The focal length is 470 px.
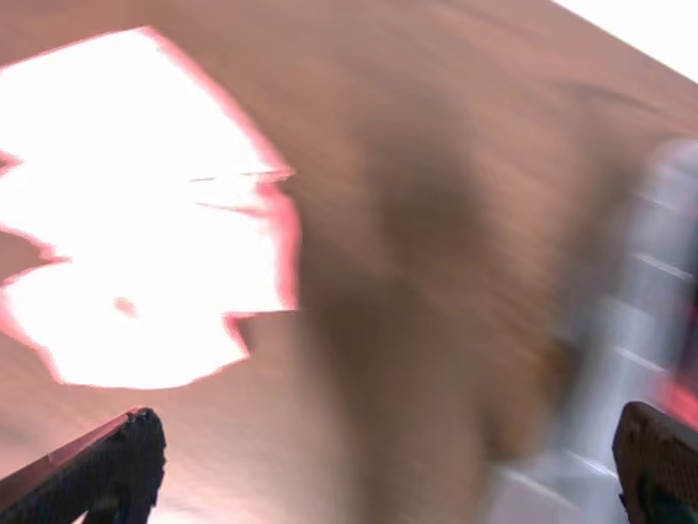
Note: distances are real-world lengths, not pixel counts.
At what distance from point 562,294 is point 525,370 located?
0.07m

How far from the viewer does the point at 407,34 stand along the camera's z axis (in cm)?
41.5

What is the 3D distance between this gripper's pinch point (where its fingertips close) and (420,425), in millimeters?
227

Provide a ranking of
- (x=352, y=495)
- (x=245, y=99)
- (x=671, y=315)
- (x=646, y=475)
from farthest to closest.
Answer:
(x=245, y=99) > (x=352, y=495) > (x=671, y=315) > (x=646, y=475)

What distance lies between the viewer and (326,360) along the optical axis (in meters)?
0.31

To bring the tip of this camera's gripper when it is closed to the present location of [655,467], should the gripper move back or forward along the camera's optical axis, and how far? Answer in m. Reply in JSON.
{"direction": "back", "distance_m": 0.018}

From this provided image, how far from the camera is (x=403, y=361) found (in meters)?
0.32

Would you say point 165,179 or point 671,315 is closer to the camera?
point 671,315

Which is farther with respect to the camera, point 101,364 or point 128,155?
point 128,155

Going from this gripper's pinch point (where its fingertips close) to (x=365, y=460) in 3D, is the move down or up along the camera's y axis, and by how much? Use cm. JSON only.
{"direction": "down", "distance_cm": 9.0}

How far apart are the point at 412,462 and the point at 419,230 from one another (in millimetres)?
161

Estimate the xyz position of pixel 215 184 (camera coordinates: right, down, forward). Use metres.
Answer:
(-0.094, -0.055, 0.342)

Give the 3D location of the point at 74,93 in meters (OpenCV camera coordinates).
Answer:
(-0.196, -0.121, 0.350)

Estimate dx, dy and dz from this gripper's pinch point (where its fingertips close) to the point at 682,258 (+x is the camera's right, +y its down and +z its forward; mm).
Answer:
(166, -36, 135)

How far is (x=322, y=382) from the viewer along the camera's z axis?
307 millimetres

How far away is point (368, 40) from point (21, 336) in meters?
0.34

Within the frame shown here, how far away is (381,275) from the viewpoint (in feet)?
1.10

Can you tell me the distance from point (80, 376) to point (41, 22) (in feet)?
0.88

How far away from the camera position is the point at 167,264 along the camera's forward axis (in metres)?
0.32

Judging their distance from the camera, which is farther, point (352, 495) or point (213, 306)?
point (213, 306)

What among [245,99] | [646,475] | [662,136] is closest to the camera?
[646,475]

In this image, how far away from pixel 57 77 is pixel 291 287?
230 mm

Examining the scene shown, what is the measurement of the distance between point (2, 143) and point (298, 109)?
20.2 cm

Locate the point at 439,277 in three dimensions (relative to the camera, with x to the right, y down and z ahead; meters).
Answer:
(0.067, 0.011, 0.342)

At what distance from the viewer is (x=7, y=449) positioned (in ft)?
0.89

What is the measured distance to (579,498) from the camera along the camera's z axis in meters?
0.30

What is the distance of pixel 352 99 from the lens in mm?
383
